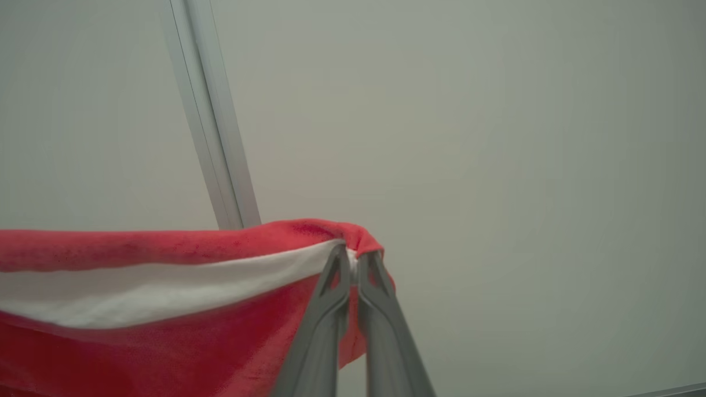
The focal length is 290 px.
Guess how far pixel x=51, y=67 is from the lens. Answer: 39.0 cm
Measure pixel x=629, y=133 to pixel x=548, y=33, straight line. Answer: 19.2 cm
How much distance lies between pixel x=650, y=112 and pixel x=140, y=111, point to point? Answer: 72.9 cm
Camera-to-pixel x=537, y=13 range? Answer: 38.6 cm
